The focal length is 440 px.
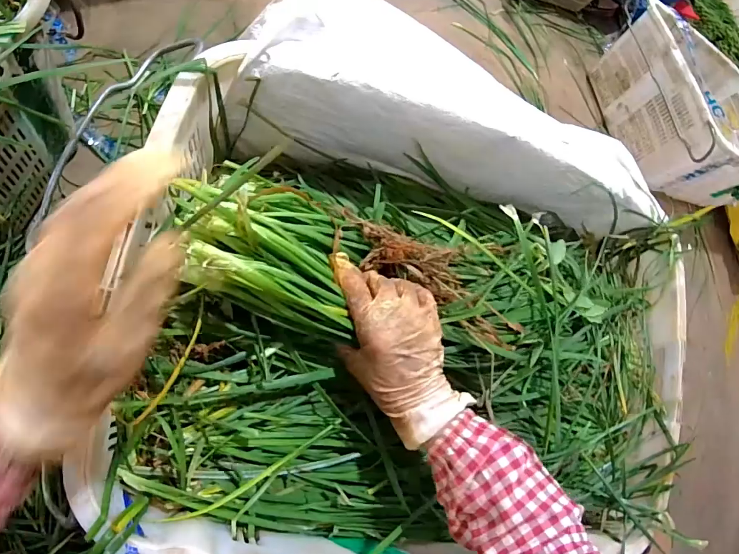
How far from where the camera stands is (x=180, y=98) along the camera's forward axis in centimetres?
33.1

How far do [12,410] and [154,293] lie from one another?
92 millimetres

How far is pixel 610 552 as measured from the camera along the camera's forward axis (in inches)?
15.32

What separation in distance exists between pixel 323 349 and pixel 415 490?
0.187 meters

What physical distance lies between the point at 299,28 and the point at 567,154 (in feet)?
1.090

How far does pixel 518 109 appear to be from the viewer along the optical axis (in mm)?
469

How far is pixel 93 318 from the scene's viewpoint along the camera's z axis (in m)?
0.148

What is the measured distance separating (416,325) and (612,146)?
41.3cm

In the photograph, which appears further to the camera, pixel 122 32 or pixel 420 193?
pixel 122 32

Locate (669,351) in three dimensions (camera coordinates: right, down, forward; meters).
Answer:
(0.426, 0.096, 0.506)

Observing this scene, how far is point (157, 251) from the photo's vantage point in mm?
179

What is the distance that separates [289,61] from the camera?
14.68 inches

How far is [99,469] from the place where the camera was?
0.271 metres

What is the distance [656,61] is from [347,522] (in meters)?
1.210

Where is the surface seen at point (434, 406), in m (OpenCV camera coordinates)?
(0.055, 0.106, 0.349)

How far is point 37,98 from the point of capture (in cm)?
43.1

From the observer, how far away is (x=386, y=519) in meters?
0.410

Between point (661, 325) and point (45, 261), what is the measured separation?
0.678 meters

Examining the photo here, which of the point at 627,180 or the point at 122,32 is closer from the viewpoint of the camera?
the point at 627,180

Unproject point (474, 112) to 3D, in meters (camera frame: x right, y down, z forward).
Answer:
(0.114, -0.172, 0.432)
